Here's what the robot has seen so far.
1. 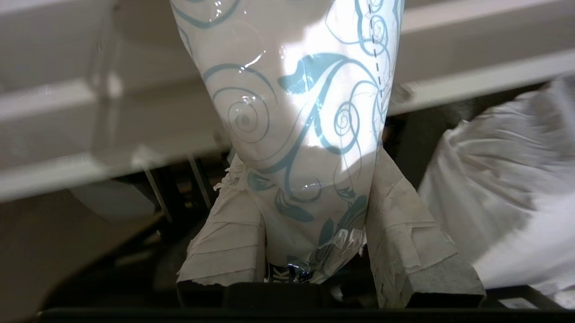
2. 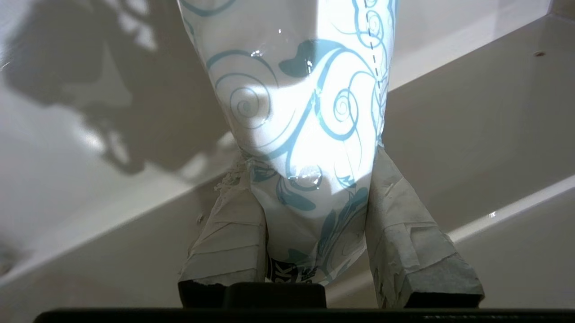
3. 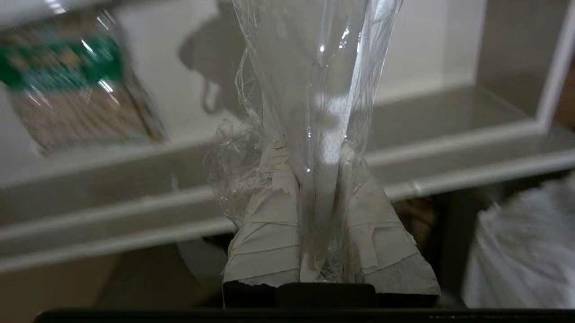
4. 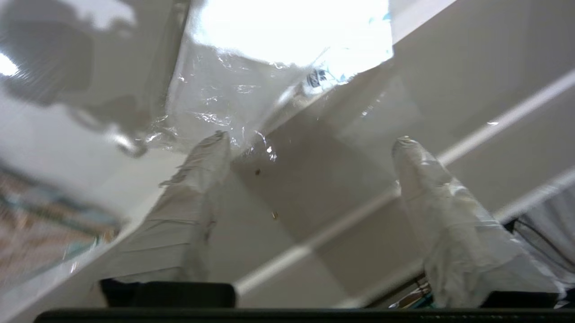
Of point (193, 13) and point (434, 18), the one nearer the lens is point (193, 13).
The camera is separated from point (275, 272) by 10in.
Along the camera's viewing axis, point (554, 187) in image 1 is 21in out.
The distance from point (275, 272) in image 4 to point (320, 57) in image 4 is 7in.
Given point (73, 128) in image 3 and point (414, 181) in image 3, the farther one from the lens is point (73, 128) in image 3.
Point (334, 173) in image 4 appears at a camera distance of 10in.
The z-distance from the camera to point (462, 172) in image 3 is 14in.
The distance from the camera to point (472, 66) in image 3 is 18in.
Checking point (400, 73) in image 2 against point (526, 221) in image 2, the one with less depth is point (526, 221) in image 2.
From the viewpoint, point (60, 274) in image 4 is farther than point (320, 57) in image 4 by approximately 5in.
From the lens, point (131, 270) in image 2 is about 10in away.
